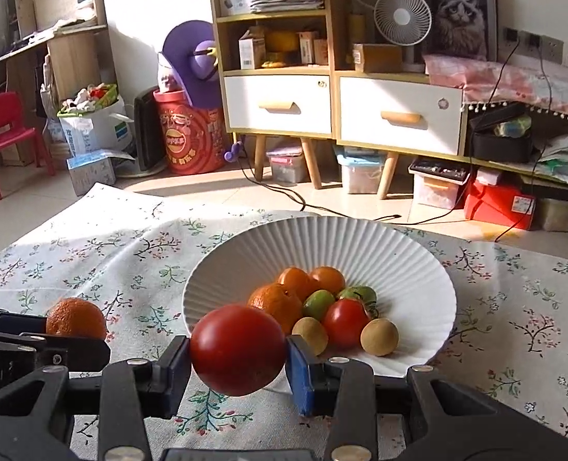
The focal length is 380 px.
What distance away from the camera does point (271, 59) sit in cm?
115.7

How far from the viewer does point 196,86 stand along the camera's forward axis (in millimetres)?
1248

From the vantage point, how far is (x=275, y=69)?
109.0 centimetres

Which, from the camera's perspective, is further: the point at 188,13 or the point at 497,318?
the point at 188,13

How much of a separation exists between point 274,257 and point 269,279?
24 millimetres

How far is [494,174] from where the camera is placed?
3.247ft

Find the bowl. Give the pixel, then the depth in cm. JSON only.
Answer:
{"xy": [343, 244], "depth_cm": 34.8}

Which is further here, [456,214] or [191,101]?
[191,101]

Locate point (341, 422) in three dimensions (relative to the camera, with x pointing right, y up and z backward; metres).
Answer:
(0.012, -0.036, -0.067)

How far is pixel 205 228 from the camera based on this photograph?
434 mm

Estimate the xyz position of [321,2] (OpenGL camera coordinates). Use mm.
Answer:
(121, 631, -931)

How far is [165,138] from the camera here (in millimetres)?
1408

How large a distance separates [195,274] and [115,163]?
1.31 metres

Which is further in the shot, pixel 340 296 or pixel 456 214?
pixel 456 214

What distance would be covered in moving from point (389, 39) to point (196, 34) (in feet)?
2.14

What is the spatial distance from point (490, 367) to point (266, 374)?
0.20 meters

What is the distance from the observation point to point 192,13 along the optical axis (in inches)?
52.26

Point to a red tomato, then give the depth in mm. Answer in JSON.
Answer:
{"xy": [237, 349], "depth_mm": 118}

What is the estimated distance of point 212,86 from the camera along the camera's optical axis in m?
1.26
